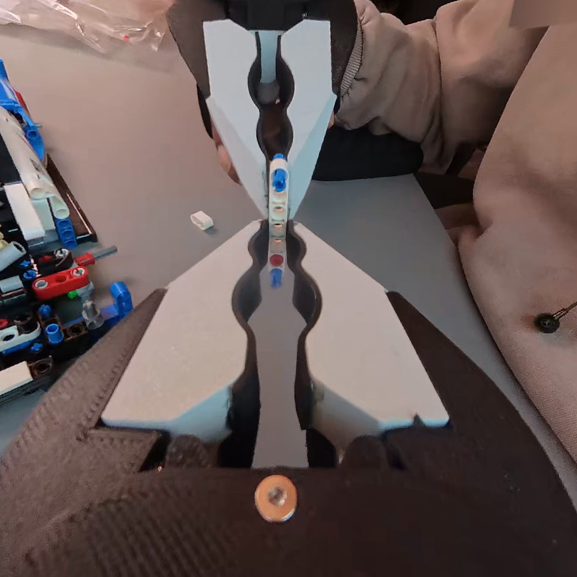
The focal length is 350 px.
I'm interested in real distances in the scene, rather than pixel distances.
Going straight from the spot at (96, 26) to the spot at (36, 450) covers 491 mm.
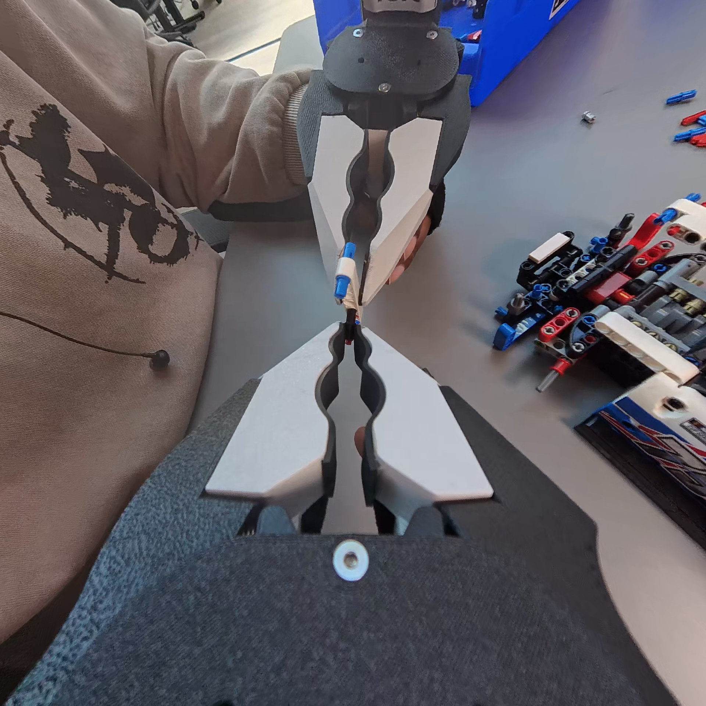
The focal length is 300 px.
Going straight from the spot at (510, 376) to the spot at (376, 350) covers 118 mm.
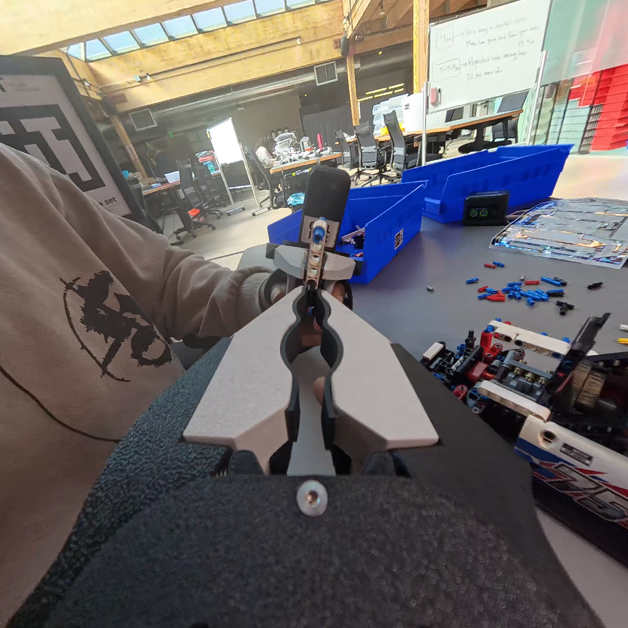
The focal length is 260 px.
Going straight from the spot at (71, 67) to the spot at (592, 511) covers 7544 mm.
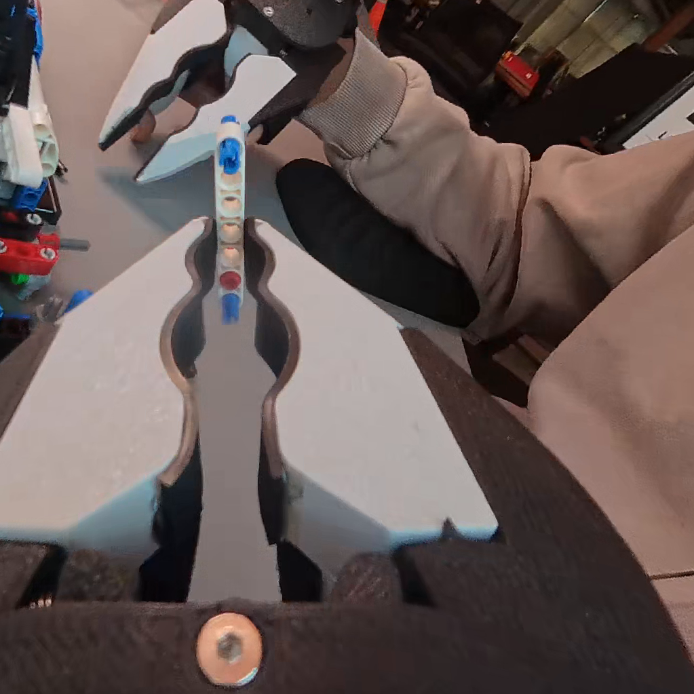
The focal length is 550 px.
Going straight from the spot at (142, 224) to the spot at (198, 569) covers 162 mm.
